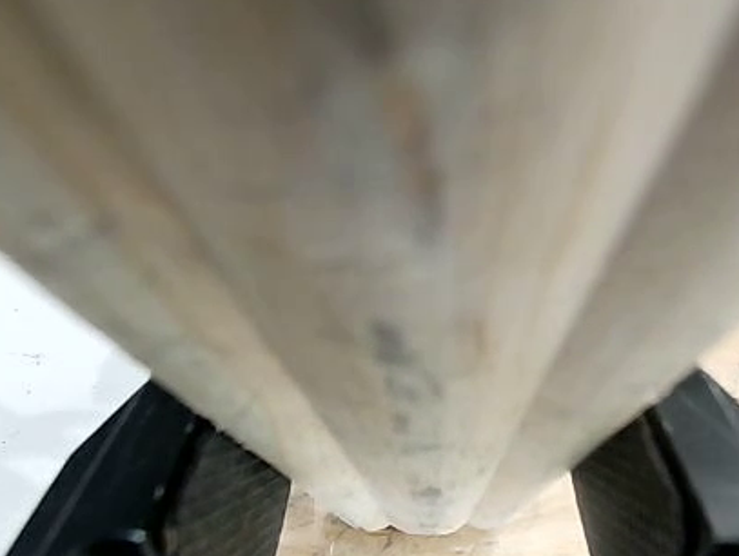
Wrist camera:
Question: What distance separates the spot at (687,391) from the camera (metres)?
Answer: 0.062

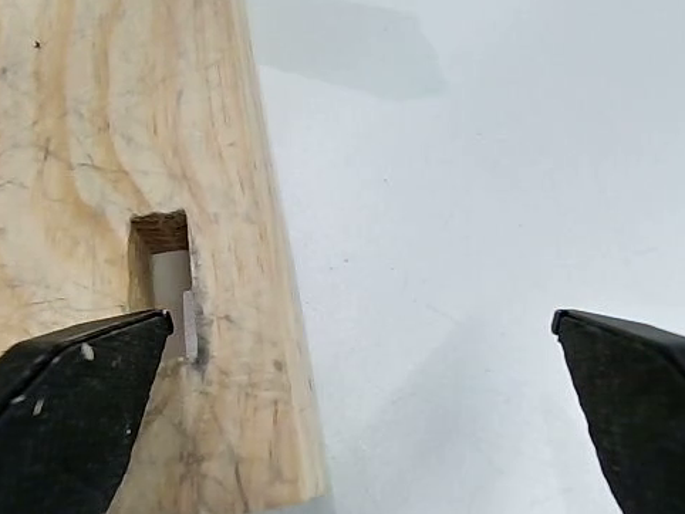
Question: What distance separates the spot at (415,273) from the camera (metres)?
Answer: 0.130

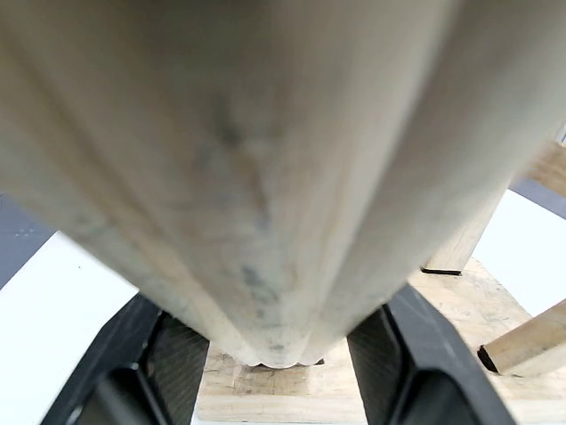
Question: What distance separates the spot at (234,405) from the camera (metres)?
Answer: 0.106

